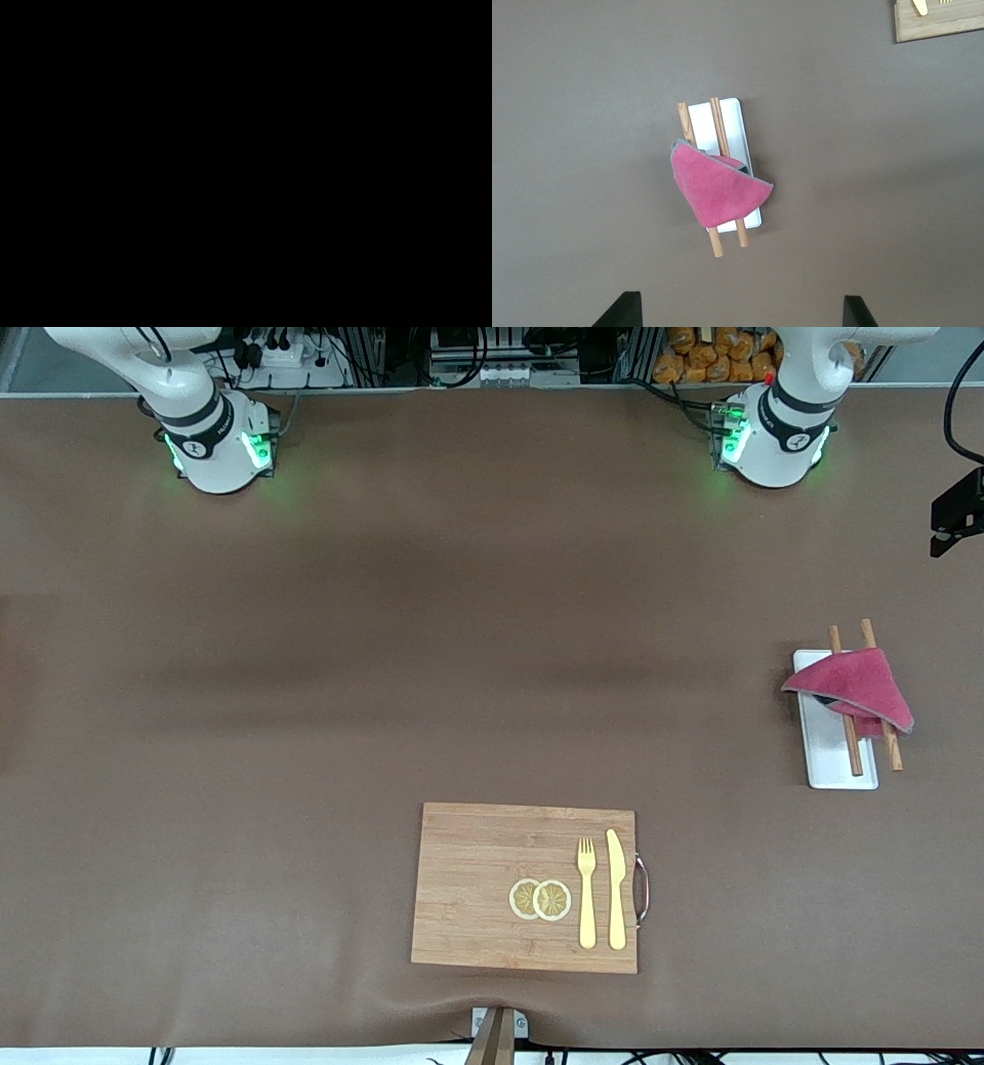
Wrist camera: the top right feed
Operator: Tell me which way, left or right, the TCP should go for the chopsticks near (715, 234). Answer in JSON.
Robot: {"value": "left"}
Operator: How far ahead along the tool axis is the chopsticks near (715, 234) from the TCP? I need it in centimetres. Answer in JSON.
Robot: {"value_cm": 36.0}
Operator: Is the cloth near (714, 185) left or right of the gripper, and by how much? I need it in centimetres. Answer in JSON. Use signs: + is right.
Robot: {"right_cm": -6.3}
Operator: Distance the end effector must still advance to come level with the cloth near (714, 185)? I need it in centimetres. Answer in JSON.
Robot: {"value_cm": 33.9}
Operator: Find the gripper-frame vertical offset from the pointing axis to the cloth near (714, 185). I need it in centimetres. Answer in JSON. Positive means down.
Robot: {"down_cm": -3.1}
